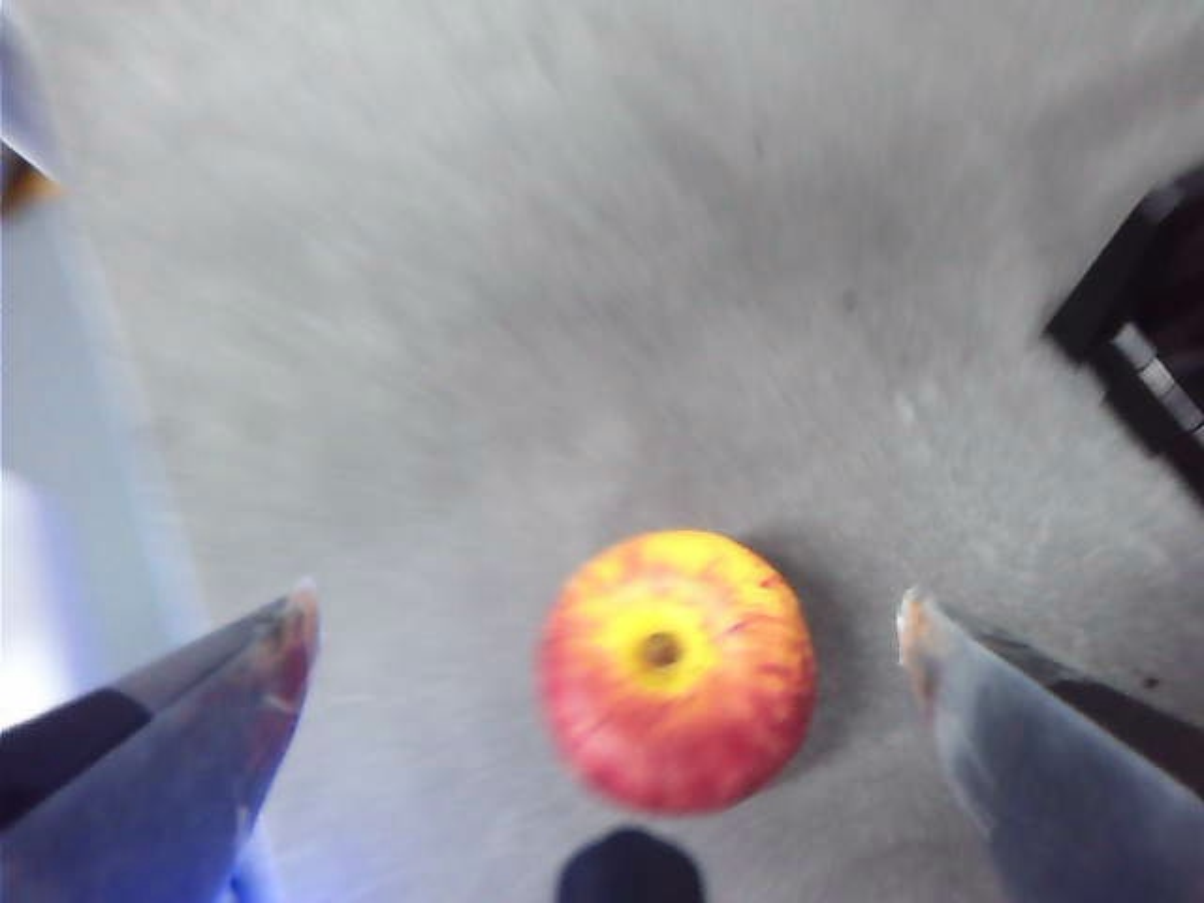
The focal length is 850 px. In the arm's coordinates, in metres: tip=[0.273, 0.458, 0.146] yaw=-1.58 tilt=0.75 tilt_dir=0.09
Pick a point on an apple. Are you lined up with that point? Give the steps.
Apple: at (674, 649)
Going straight down, the gripper lands at: (639, 664)
Gap right in the picture ≈ 0.008 m
Gap up in the picture ≈ 0.003 m
Picture right, in the arm's axes = (cos(yaw), sin(yaw)) = (cos(-1.58), sin(-1.58)) = (-0.009, -1.000)
Picture up, in the arm's axes = (-sin(yaw), cos(yaw)) = (1.000, -0.009)
Move = gap right * picture right + gap up * picture up = 0.008 * (-0.009, -1.000) + 0.003 * (1.000, -0.009) = (0.003, -0.008) m
Target = tip + move = (0.273, 0.458) + (0.003, -0.008) = (0.276, 0.450) m
Length of the move = sqrt(0.003^2 + (-0.008)^2) = 0.009 m
Lined up (within 0.02 m)? 0.009 < 0.02, so yes
